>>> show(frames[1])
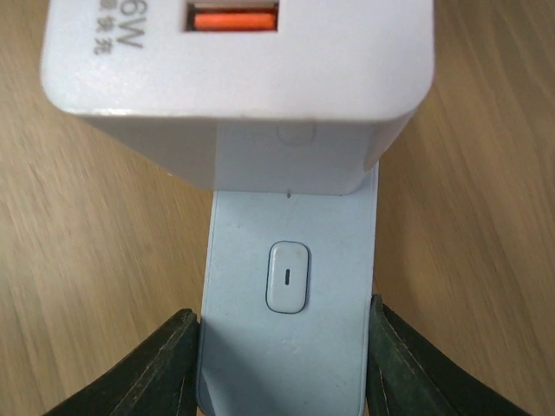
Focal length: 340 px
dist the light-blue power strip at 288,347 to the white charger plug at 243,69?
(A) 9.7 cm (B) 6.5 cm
B
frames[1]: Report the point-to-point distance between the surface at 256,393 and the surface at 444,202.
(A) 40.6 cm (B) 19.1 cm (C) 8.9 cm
C
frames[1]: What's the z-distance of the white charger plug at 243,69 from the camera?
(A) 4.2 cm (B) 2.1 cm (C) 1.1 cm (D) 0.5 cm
A
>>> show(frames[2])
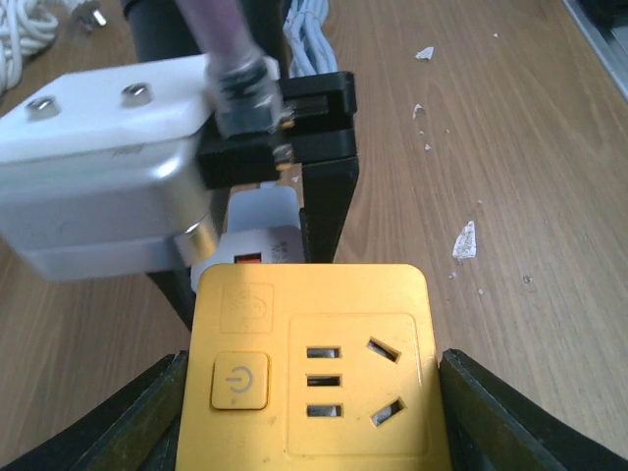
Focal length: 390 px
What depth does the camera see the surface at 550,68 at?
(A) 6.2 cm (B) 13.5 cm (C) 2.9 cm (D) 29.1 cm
D
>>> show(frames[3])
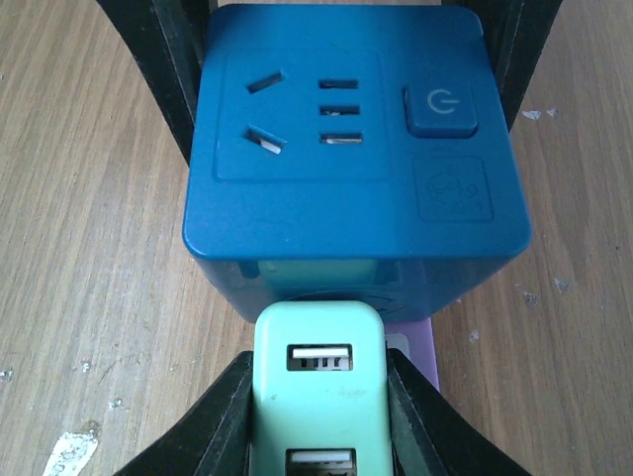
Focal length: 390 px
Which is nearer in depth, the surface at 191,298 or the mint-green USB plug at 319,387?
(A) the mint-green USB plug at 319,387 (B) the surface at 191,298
A
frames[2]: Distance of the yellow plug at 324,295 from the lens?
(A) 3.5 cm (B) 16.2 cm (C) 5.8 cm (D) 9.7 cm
D
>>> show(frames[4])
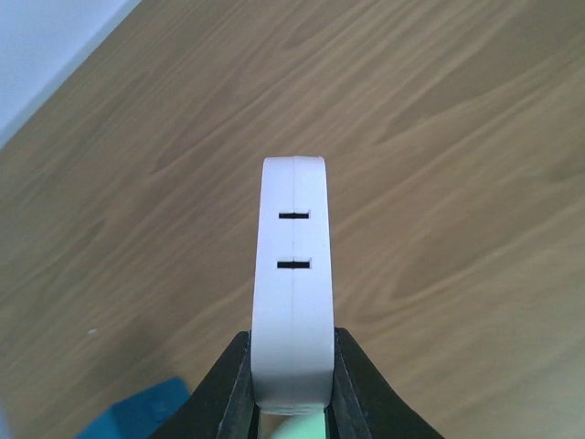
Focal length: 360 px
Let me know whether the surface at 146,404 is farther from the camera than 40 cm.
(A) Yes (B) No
B
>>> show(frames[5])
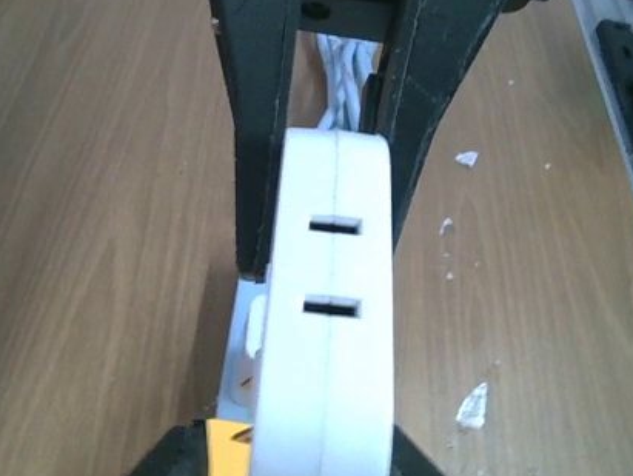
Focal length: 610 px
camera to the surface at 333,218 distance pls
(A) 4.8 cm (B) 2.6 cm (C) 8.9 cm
C
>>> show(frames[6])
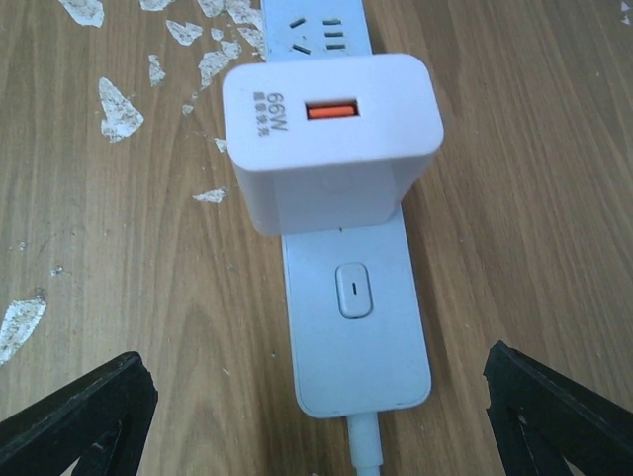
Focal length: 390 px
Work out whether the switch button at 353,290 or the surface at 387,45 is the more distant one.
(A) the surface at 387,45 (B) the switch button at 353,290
A
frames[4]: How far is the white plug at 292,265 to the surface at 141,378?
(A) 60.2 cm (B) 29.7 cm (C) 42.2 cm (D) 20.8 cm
D
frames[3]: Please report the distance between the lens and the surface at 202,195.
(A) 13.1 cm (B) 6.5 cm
B
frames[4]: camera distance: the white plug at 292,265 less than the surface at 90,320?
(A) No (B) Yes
B
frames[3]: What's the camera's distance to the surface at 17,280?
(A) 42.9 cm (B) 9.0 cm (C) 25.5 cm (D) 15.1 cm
D
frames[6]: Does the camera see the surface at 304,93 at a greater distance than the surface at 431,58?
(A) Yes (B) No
B
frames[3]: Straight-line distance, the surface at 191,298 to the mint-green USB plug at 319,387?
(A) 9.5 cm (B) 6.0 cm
A
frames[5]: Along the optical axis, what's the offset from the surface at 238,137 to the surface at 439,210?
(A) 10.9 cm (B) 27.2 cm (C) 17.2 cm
B
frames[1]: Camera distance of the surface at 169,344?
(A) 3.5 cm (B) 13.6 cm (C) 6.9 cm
C
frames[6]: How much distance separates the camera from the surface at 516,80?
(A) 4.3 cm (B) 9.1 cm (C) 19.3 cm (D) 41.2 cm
C
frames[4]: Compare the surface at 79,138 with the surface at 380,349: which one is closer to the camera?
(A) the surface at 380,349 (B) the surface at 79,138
A
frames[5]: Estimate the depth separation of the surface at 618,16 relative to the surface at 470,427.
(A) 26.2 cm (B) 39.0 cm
A
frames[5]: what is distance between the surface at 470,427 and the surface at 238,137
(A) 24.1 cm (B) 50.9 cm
A
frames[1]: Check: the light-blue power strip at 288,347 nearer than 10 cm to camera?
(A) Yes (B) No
A
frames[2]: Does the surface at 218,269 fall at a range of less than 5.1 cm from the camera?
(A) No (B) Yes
A
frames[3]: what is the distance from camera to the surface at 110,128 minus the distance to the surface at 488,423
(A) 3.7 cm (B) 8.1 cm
A
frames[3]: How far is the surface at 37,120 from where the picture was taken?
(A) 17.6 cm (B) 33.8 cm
A
